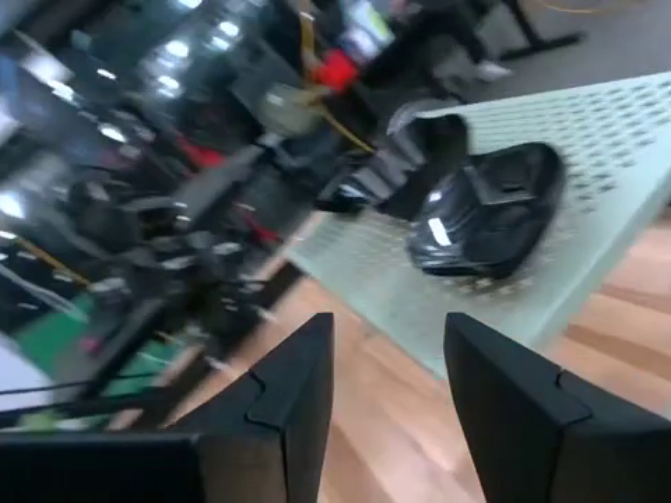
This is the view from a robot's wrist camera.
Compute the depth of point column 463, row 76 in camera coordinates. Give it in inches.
123.3
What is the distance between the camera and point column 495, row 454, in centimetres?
7.7
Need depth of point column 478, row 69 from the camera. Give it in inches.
122.7
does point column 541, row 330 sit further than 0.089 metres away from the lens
yes
